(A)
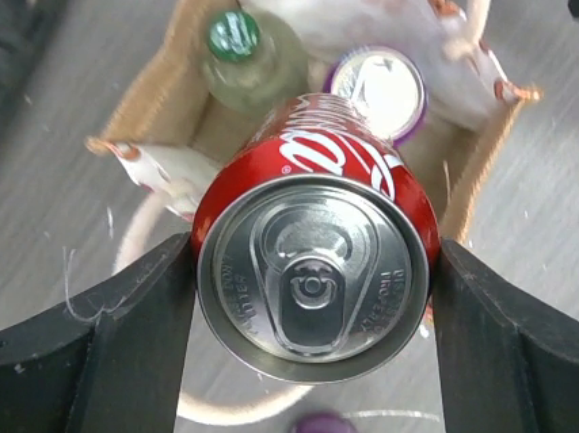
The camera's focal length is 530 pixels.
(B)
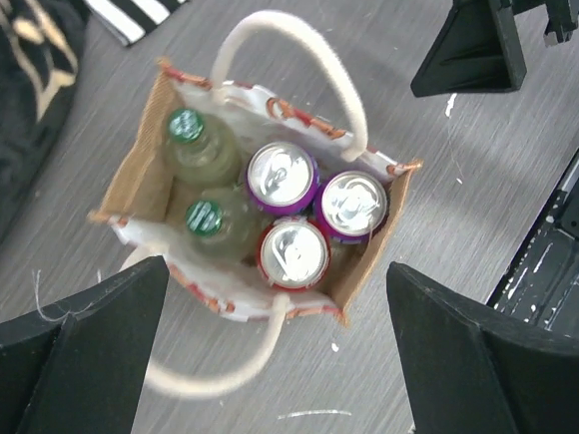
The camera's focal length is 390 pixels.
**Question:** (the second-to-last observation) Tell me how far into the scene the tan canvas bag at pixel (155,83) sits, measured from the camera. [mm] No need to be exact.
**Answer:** 288 mm

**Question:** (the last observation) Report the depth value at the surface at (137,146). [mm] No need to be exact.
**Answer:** 291 mm

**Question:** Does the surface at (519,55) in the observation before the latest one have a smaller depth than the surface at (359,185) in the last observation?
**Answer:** no

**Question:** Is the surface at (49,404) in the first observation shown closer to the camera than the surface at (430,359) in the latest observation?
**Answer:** yes

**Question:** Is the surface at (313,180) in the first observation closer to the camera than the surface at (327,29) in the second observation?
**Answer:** yes

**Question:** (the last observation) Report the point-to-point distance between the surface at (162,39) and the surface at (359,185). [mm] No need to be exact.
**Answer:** 310 mm

